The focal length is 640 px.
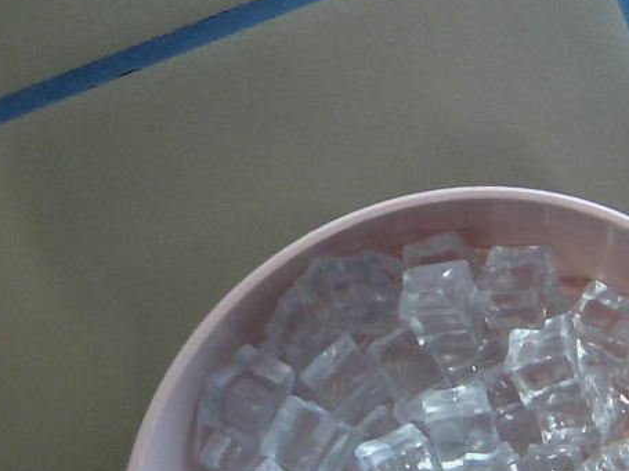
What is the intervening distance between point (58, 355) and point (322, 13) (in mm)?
183

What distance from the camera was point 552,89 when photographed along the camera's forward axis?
270mm

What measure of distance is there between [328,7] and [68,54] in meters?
0.111

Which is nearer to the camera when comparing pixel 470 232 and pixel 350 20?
pixel 470 232

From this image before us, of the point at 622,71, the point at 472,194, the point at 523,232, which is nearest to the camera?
the point at 472,194

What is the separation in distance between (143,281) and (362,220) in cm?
13.5

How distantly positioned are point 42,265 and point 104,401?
63 millimetres

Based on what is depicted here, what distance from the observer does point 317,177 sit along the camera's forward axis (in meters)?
0.274

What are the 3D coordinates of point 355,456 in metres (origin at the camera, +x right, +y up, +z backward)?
(0.014, -0.075, -0.216)

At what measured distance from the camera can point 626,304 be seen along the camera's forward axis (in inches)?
8.49

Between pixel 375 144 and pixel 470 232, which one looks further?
pixel 375 144

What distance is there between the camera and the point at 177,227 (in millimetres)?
276

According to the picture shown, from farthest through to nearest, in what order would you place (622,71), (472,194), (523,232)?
(622,71)
(523,232)
(472,194)

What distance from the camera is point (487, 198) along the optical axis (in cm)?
17.3

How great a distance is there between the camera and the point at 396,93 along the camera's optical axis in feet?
0.892

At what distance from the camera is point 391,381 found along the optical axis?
218 millimetres

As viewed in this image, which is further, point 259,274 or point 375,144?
point 375,144

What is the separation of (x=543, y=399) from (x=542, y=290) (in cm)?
3.7

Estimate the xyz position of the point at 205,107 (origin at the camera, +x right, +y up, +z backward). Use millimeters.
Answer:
(-46, 54, -274)

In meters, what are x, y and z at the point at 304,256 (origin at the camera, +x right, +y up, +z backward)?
(-0.003, -0.006, -0.182)

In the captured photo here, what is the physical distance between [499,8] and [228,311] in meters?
0.183

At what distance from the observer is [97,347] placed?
277 mm

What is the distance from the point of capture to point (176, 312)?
0.276m
